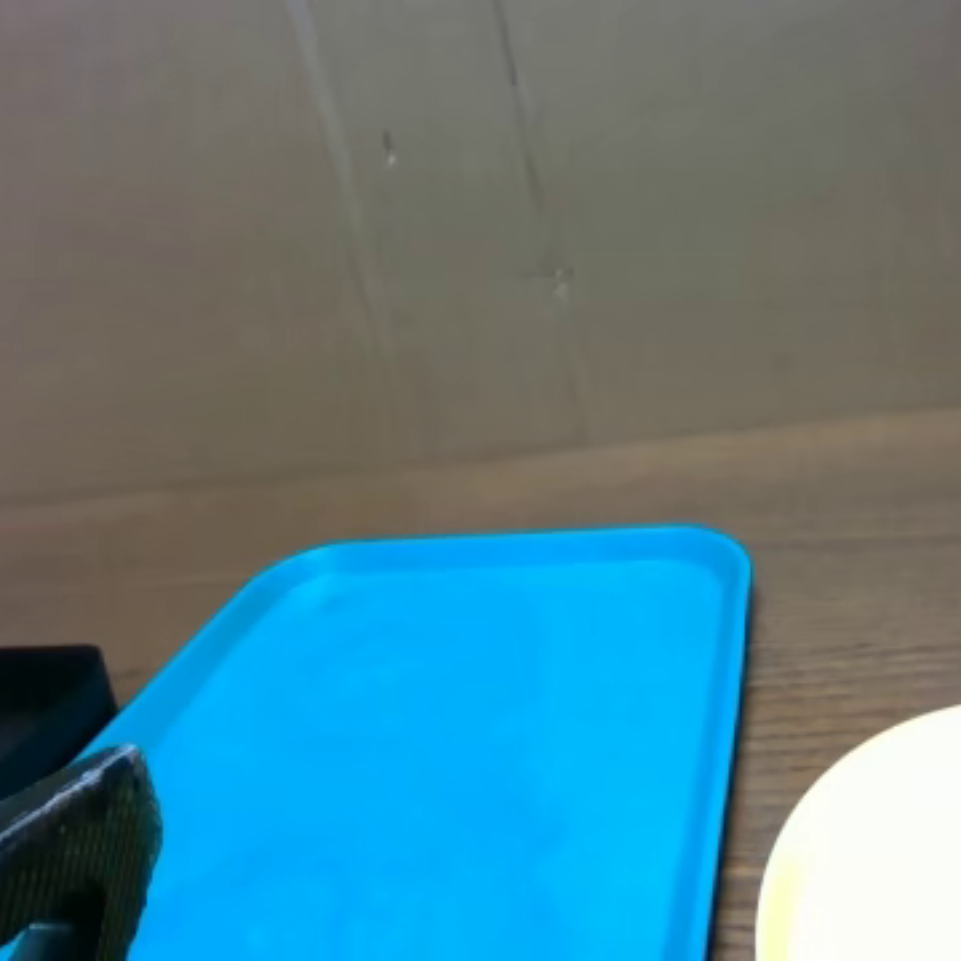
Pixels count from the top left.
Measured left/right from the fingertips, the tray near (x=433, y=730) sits 6.1 cm left.
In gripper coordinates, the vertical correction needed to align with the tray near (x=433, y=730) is 19.3 cm down.
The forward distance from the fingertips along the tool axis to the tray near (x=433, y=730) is 23.4 cm.
